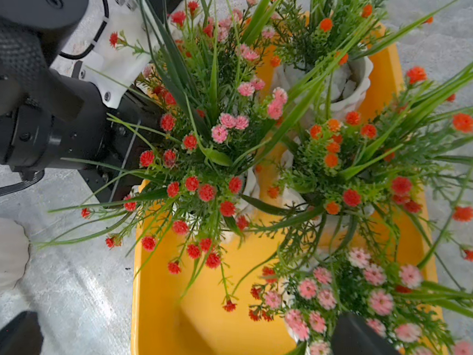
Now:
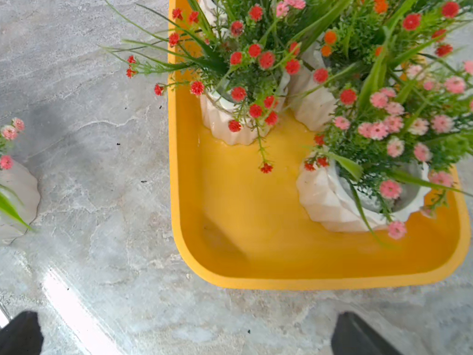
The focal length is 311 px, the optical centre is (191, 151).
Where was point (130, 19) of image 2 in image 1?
hidden
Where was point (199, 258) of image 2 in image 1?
out of view
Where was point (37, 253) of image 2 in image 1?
hidden
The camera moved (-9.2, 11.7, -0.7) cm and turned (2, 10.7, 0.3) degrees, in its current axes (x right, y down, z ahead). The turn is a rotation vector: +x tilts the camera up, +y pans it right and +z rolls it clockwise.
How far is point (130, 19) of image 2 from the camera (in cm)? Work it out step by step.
Match in image 1: hidden, so can't triangulate
Estimated depth ≈ 44.1 cm
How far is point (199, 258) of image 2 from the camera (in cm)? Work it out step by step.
Match in image 1: out of view, so can't triangulate
Estimated depth ≈ 29.1 cm
